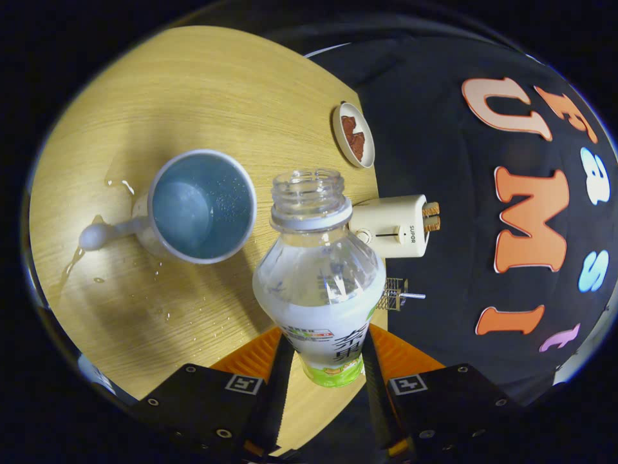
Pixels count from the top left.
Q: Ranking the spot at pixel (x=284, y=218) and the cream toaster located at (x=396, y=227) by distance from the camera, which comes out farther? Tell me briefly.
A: Farther: the cream toaster located at (x=396, y=227)
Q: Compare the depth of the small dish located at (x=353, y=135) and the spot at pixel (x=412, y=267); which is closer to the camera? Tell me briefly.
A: Closer: the small dish located at (x=353, y=135)
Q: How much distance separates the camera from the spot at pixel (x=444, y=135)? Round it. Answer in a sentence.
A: It's roughly 19 inches from the lens.
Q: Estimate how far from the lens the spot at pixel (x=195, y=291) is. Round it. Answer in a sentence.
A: I'd estimate 9 inches.
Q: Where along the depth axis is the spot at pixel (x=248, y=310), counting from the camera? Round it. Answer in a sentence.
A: It's 11 inches away.
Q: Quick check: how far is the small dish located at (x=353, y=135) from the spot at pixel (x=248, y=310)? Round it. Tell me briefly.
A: approx 21 inches
